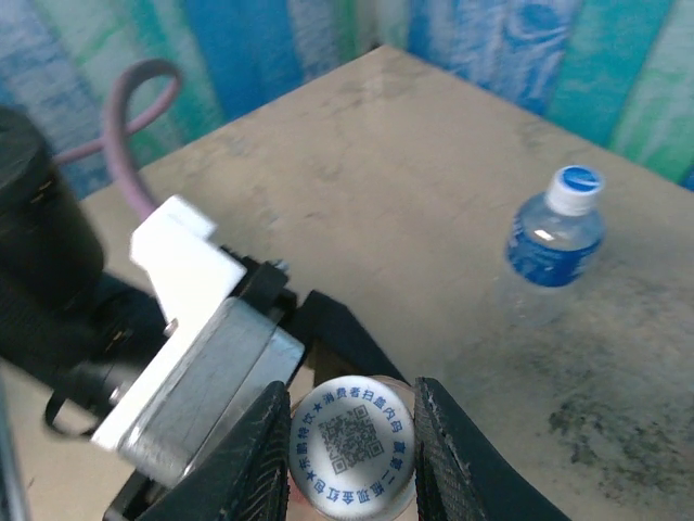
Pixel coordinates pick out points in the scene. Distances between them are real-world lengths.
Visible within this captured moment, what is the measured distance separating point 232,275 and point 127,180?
3.9 centimetres

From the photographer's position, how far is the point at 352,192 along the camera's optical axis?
1.748 feet

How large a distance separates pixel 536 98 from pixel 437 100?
137mm

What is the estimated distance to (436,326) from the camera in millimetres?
408

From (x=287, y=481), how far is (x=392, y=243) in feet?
1.310

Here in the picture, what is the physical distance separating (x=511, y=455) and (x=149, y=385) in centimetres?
32.2

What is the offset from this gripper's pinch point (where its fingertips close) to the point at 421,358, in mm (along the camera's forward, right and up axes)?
(294, 67, -60)

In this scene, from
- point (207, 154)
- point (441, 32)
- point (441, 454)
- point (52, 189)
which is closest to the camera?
point (441, 454)

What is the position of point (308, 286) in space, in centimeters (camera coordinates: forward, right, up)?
(45.3, -4.1, -3.0)

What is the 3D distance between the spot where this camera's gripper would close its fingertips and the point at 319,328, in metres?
0.072

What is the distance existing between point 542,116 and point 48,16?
2.115 ft

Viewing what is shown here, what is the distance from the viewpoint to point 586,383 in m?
0.359

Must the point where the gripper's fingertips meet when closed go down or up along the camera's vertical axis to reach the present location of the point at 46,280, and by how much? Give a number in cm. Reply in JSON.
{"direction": "up", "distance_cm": 2.5}

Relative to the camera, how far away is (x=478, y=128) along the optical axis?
0.581 metres

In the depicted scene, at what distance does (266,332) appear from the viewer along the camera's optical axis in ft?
0.333

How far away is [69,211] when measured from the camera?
136 millimetres

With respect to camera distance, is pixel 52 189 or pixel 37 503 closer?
pixel 52 189

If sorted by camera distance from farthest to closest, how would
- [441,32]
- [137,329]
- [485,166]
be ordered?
1. [441,32]
2. [485,166]
3. [137,329]

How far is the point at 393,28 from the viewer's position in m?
0.746

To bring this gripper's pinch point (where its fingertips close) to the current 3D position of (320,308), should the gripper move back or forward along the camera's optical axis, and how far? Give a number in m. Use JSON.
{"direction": "forward", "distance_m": 0.075}

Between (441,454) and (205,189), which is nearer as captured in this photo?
(441,454)

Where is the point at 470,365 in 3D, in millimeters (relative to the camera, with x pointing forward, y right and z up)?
(381, 110, -96)

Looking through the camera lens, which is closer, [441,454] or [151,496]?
[441,454]

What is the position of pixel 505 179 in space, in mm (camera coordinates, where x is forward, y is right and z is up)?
(516, 193, 95)

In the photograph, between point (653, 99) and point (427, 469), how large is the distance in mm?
556

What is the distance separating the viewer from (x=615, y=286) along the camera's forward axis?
0.412m

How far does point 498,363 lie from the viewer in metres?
0.379
